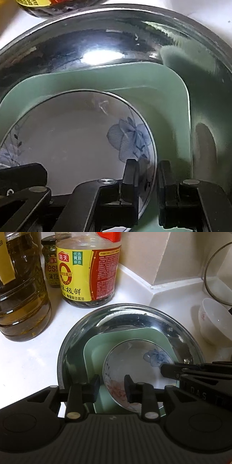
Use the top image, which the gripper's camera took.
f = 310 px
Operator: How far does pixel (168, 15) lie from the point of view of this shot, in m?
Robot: Approximately 0.197 meters.
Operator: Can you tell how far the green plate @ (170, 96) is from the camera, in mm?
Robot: It's about 193 millimeters away.
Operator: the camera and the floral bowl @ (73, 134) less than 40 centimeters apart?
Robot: yes
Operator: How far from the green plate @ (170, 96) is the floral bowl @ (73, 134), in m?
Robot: Estimated: 0.063 meters.
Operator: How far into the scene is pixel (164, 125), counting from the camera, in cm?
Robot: It's 18.4 centimeters away.
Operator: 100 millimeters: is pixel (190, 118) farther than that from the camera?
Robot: yes
